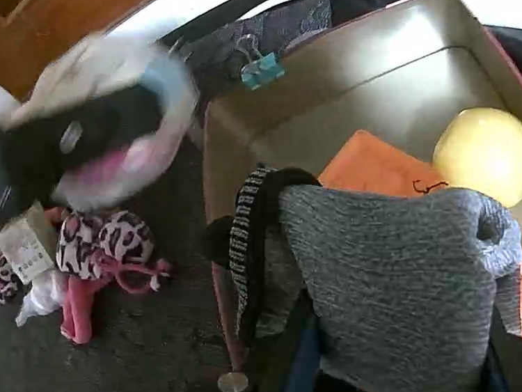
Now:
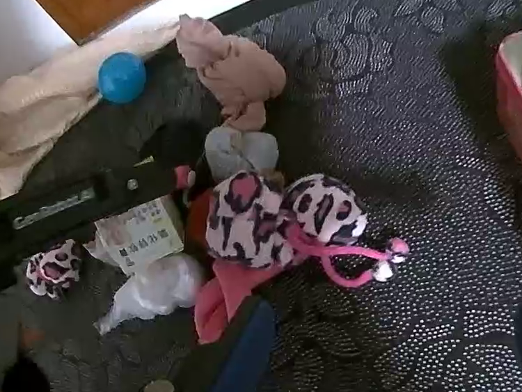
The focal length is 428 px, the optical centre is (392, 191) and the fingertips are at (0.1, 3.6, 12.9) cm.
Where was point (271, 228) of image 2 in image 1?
[87, 252]
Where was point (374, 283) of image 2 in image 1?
[152, 292]
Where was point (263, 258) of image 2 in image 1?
[85, 273]
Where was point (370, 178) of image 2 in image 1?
[165, 211]
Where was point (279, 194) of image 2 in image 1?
[92, 228]
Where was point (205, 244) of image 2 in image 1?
[56, 263]
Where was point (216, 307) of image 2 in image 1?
[73, 307]
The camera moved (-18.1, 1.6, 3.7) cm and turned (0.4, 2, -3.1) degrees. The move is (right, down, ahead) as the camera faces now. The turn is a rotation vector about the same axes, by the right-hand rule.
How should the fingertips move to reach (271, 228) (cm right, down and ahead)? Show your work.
Same point in image 1: (87, 252)
Lens distortion: too large to triangulate
Depth ≈ 21.9 cm
Right of the camera = (x - centre x) × depth / focal length = (271 - 392) × 21.9 / 428 = -6.2 cm
Down from the camera = (y - centre y) × depth / focal length = (228 - 191) × 21.9 / 428 = 1.9 cm
From the fingertips = (right, down, depth) - fingertips = (-6.2, 1.9, 21.9) - (0.1, 3.6, 12.9) = (-6.3, -1.7, 9.0) cm
Would closing now pinch that exact spot? no
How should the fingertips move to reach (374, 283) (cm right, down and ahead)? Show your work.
Same point in image 1: (152, 292)
Lens distortion: too large to triangulate
Depth ≈ 23.8 cm
Right of the camera = (x - centre x) × depth / focal length = (374 - 392) × 23.8 / 428 = -1.0 cm
Down from the camera = (y - centre y) × depth / focal length = (283 - 191) × 23.8 / 428 = 5.1 cm
From the fingertips = (right, down, depth) - fingertips = (-1.0, 5.1, 23.8) - (0.1, 3.6, 12.9) = (-1.1, 1.5, 10.9) cm
Would closing now pinch that exact spot? no
